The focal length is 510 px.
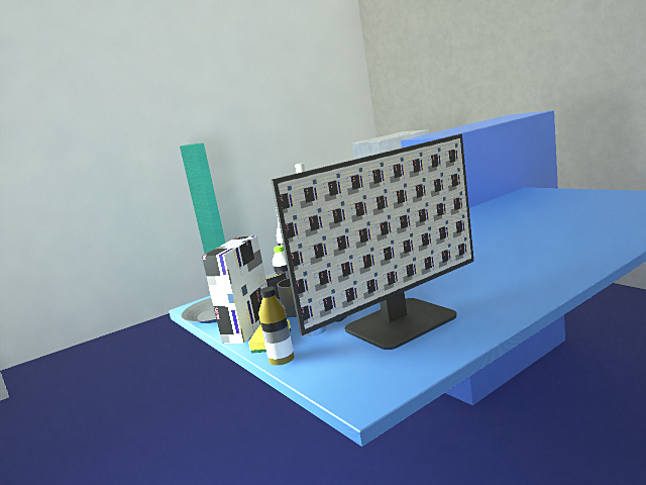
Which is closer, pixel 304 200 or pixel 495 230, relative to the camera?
pixel 304 200

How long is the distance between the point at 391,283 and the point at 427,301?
0.594 feet

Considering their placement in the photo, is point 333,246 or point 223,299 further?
point 223,299

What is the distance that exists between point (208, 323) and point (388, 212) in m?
0.591

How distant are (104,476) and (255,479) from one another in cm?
72.3

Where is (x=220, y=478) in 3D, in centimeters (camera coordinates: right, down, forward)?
(-42.7, 98.2, 213.4)

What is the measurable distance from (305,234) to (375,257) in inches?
7.43

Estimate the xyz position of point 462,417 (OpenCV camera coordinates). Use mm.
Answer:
(616, 772, 2258)

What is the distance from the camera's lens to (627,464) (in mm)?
1846

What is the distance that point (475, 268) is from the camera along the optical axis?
4.748ft

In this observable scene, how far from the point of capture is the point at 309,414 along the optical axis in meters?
2.474

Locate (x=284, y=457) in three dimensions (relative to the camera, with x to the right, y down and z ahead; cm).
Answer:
(-16.7, 92.0, 219.9)

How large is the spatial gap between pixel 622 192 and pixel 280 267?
1.400 metres

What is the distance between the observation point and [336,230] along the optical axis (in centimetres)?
104.2

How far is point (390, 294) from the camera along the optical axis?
114.5cm

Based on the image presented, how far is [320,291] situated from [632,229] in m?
1.074

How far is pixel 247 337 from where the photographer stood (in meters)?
1.231

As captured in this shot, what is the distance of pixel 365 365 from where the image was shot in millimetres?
1019

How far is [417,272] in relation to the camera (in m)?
1.182

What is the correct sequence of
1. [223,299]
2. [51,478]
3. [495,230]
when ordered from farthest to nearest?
[51,478], [495,230], [223,299]

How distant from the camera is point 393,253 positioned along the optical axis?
3.720ft

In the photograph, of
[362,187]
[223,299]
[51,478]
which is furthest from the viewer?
[51,478]

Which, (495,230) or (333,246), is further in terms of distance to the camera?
(495,230)
